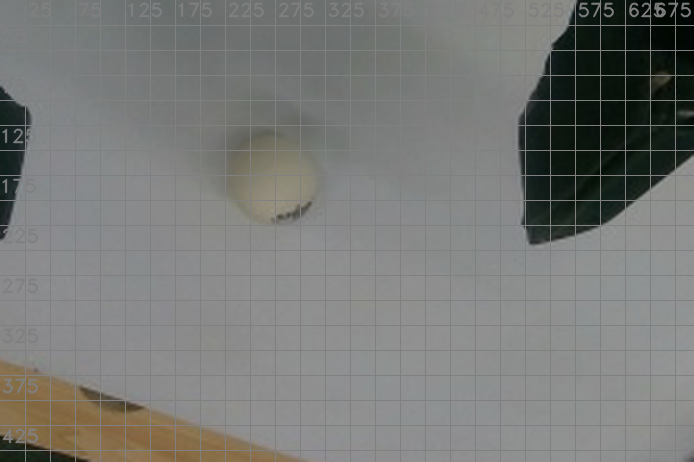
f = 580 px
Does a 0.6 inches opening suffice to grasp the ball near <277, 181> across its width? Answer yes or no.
No
